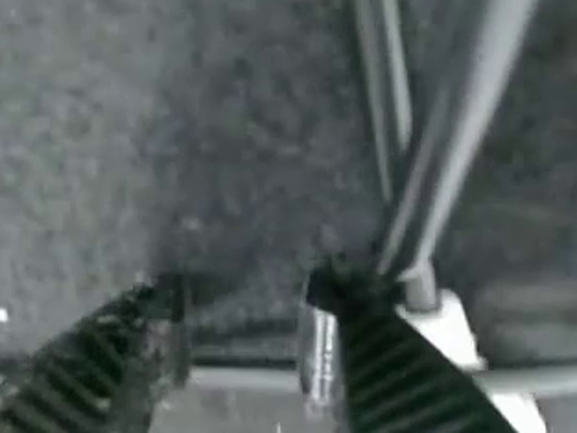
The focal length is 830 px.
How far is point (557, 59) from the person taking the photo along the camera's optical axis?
0.293 ft

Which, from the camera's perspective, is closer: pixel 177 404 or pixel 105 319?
pixel 105 319

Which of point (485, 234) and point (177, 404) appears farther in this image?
point (177, 404)

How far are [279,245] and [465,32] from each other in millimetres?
41

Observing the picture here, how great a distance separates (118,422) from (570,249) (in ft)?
0.206

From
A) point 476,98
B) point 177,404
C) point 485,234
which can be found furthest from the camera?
point 177,404

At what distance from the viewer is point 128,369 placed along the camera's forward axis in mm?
106

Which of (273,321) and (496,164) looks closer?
(496,164)

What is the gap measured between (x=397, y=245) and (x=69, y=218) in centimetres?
4.3

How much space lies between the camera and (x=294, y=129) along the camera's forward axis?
9.6 cm

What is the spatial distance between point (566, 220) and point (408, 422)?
3.4cm

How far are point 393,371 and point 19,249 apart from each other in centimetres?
5.3

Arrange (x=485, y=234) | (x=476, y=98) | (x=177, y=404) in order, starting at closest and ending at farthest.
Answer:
(x=476, y=98), (x=485, y=234), (x=177, y=404)

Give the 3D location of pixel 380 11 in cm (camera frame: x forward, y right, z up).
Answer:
(8.4, 0.9, 2.0)

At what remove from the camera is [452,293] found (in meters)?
0.121

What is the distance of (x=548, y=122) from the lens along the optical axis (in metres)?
0.096

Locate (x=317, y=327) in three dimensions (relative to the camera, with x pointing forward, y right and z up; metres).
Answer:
(0.115, 0.004, -0.015)

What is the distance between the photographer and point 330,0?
8.3cm

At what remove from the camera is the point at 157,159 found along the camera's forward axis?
10.0 centimetres

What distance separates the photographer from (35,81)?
0.091 meters

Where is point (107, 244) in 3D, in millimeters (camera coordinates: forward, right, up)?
(112, -24, -4)

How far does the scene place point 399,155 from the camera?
9.9 centimetres

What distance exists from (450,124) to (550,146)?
0.014m
